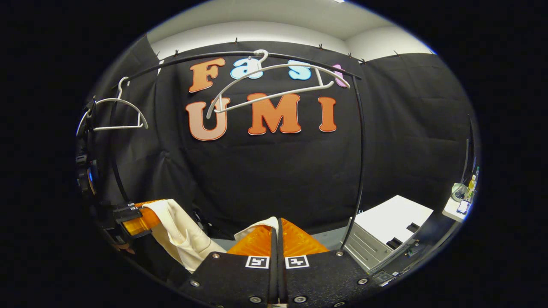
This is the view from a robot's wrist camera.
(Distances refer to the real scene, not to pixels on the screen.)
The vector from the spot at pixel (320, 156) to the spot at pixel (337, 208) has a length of 26 inches.
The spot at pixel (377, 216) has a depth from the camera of 23 inches.
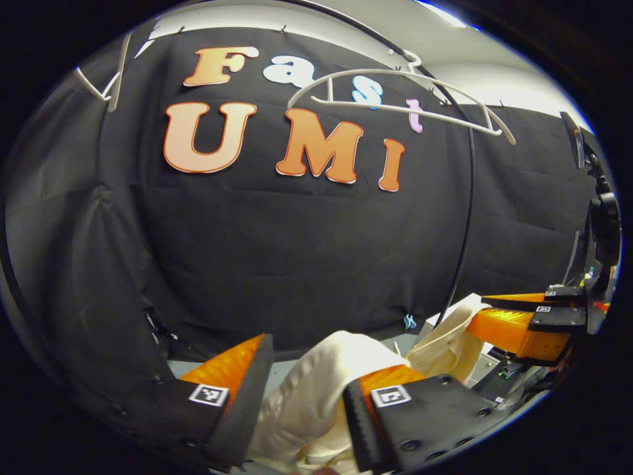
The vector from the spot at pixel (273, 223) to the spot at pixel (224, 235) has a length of 7 inches.
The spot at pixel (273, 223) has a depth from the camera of 29 inches.
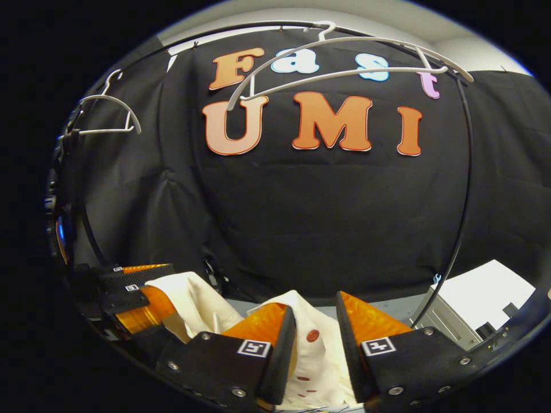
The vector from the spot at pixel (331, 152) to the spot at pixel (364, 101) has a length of 15 inches.
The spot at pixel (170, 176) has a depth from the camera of 32 inches.
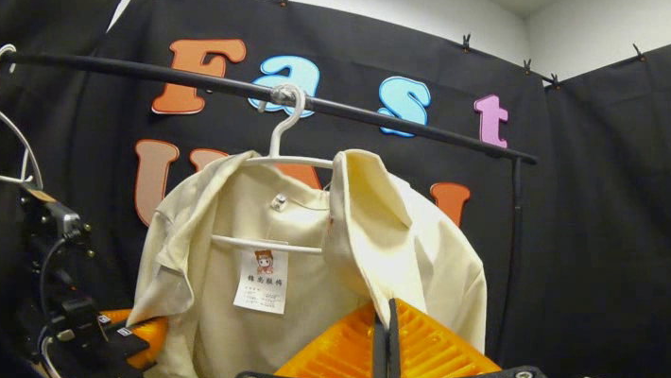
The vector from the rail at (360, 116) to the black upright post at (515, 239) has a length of 15 inches.
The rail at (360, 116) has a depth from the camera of 14 inches.
